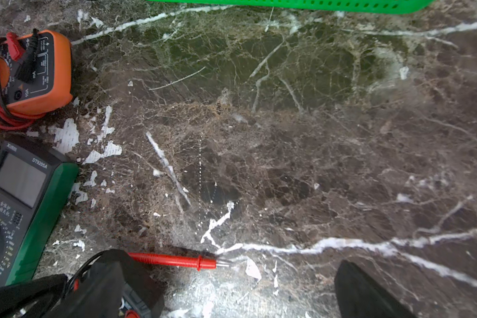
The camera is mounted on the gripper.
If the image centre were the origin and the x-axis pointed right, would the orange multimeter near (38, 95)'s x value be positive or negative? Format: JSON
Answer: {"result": "negative"}
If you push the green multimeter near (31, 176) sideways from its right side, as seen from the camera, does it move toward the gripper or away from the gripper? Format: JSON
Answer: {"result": "away from the gripper"}
